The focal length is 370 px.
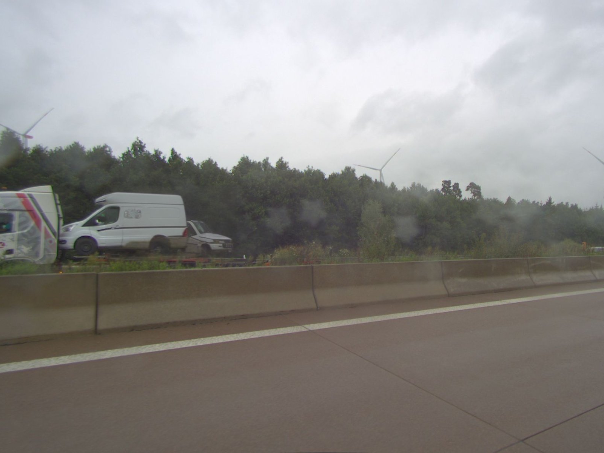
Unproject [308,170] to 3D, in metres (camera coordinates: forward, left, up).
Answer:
(66.77, -1.23, 9.73)

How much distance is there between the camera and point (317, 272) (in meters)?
7.15

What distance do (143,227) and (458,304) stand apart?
1390cm

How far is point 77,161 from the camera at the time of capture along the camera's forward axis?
51.9 m

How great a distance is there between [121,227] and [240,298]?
11964 millimetres

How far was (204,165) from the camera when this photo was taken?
53900 millimetres

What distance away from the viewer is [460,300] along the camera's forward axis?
770cm

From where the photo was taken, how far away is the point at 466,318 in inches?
240

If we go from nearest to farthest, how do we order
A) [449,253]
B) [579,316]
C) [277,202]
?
[579,316] < [449,253] < [277,202]

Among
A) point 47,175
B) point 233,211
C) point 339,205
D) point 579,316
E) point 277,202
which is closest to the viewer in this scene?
point 579,316

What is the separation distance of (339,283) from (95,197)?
41.2 feet

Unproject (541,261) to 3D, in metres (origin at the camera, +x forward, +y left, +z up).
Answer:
(10.58, -7.11, -1.00)

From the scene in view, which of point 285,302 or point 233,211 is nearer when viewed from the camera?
point 285,302

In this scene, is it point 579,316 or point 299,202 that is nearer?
point 579,316

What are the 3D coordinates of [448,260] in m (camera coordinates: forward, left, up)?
(8.85, -3.59, -0.79)

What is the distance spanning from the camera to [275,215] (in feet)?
187

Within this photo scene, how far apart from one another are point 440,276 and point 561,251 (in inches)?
232

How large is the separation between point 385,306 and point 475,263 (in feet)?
11.1

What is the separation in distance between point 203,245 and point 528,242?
43.7 ft

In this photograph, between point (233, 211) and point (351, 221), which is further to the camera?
point (351, 221)

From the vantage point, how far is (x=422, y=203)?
6970 cm

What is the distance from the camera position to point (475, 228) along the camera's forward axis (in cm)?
1073

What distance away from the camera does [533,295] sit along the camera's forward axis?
8.39 m
